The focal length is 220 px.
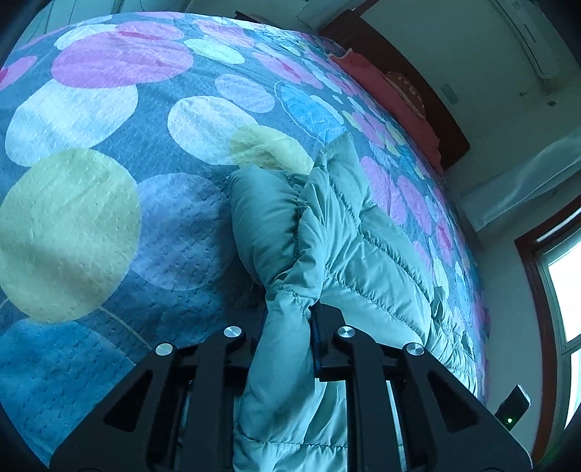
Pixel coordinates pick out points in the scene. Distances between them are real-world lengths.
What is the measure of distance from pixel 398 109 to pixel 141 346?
55.65 inches

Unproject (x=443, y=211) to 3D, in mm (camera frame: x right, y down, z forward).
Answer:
(564, -88, 687)

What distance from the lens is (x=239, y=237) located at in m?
0.122

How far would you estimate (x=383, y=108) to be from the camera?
0.984 m

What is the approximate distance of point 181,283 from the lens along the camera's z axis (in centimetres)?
10.8

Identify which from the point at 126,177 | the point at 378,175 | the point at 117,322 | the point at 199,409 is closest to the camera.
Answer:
the point at 199,409

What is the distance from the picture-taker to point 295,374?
7.0 centimetres

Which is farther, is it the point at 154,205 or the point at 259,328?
the point at 154,205

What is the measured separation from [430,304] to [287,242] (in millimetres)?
184

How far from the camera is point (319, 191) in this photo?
0.138 m

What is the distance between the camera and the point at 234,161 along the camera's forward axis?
165mm

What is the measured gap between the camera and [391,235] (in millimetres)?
185

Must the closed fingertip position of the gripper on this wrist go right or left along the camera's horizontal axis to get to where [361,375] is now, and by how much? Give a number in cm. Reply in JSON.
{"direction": "right", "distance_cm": 2.1}

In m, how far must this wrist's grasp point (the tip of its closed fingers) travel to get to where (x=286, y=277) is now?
0.032

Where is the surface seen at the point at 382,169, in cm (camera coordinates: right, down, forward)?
(18.0, -12.9, 40.3)

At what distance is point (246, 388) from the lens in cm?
6.2

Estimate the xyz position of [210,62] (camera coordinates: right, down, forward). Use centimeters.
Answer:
(-10.1, -21.6, 20.7)

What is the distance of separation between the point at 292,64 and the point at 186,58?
326 mm

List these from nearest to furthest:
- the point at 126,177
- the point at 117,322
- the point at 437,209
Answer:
the point at 117,322, the point at 126,177, the point at 437,209

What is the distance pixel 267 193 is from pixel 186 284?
0.069 metres

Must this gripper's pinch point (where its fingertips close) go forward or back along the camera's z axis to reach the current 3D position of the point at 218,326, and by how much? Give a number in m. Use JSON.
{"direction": "back", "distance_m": 0.019}

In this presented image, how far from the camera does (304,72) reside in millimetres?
439

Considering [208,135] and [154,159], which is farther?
[208,135]

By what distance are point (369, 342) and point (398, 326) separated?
0.099 m

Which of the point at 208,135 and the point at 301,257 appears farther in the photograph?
the point at 208,135

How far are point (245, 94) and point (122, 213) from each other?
19.5 cm

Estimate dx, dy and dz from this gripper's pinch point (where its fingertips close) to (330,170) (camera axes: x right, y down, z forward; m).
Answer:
(0.029, -0.082, 0.027)
